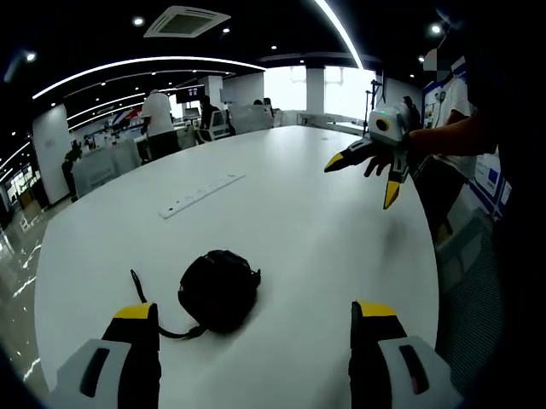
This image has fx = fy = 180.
- How far from the surface at (290, 156) is the surface at (319, 81)? Report lengths in feet.
- 18.4 feet
- which is deeper the surface at (263, 76) or the surface at (360, 98)
- The surface at (263, 76)
- How much is the distance from the surface at (243, 77) to the surface at (263, 76)? Report lengths in feet.
- 2.9 feet
